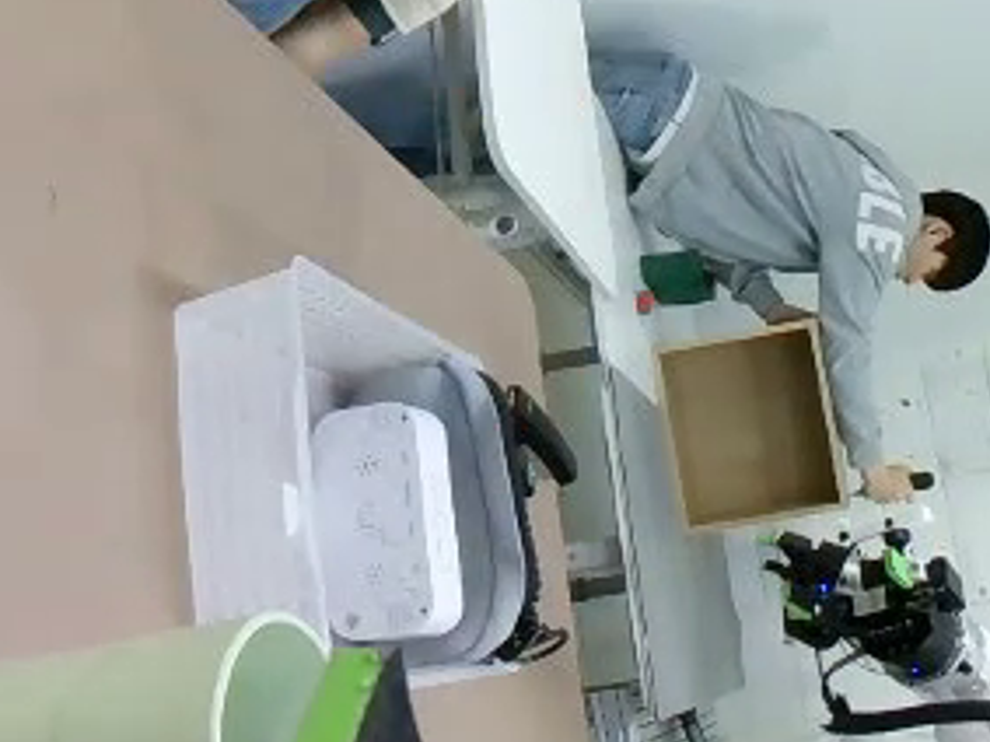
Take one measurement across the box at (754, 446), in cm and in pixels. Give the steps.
True size ~ 35.1 cm
Edge pixels: (734, 338), (768, 521)
Apparent size = sqrt((768 - 734)**2 + (521 - 338)**2) = 186 px
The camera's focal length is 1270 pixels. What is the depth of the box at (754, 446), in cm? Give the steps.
Distance = focal length * true size / apparent size = 1270 * 35.1 / 186 = 239.7 cm
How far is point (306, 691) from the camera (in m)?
0.355
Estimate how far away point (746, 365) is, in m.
2.395
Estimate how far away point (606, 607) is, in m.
2.116
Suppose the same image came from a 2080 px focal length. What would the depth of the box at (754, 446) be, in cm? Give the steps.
Distance = focal length * true size / apparent size = 2080 * 35.1 / 186 = 392.5 cm
